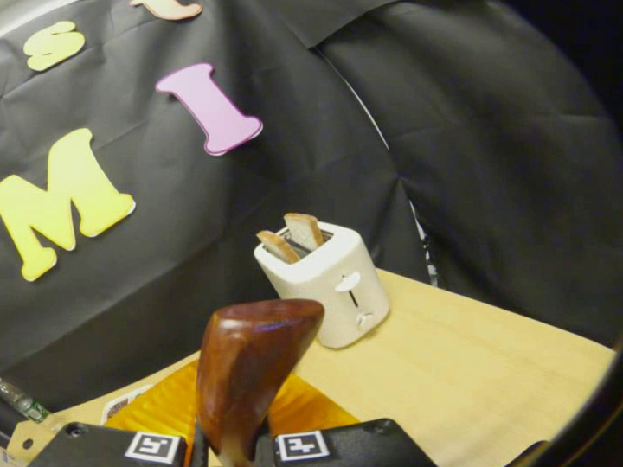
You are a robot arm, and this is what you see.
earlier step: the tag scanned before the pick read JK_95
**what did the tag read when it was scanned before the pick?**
JK_95

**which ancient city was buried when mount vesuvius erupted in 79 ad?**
pompeii was buried by that eruption.

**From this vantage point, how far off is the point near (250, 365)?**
5.8 cm

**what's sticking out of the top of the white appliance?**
two slices of bread are in the slots of the toaster.

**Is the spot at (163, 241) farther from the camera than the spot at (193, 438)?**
yes

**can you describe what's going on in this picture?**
a gripper with black fingers is holding a shiny dark brown object above a light wooden table. a white toaster with bread sticking out sits on the table. behind it hangs black sheeting with colorful letters on it.

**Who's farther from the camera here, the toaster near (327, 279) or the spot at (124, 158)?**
the spot at (124, 158)

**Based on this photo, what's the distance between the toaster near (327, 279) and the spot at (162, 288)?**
43.0 cm

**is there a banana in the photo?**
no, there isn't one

